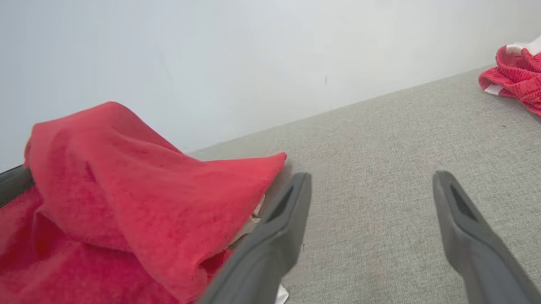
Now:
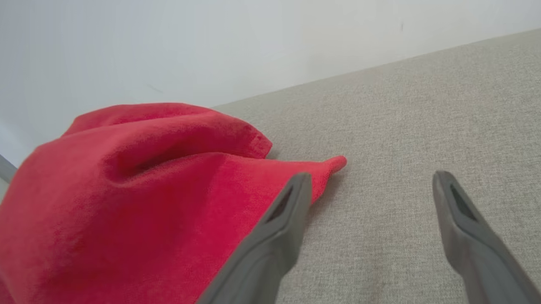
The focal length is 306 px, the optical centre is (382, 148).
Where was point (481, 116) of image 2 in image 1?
[376, 167]
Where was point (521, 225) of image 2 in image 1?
[395, 265]
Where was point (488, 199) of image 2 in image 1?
[371, 244]
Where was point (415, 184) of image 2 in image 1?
[313, 237]
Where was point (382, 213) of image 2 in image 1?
hidden
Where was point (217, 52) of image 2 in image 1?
[142, 112]
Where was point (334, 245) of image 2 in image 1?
hidden
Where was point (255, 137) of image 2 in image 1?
[166, 204]
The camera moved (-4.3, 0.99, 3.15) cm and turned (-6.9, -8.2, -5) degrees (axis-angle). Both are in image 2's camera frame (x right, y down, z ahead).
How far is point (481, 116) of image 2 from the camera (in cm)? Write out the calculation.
Same point in image 1: (376, 167)
Lens distortion: small
With the camera's turn undone = (376, 167) rotated by (6.9, 8.2, 5) degrees = (420, 131)
Shift in x = 420 - 481 = -61 px
Pixels from centre = 420 - 382 = 38 px
Depth = (focal length * move right - pixels from centre * move ahead) / shift = (306 * (-4.3) - 38 * 3.15) / (-61) = (-1315.8 - 119.7) / (-61) = -1435.5 / (-61) = 23.5 cm
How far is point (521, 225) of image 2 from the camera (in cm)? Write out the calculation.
Same point in image 1: (395, 265)
Lens distortion: small
With the camera's turn undone = (395, 265) rotated by (6.9, 8.2, 5) degrees = (430, 228)
Shift in x = 430 - 521 = -91 px
Pixels from centre = 430 - 382 = 48 px
Depth = (focal length * move right - pixels from centre * move ahead) / shift = (306 * (-4.3) - 48 * 3.15) / (-91) = (-1315.8 - 151.2) / (-91) = -1467 / (-91) = 16.1 cm
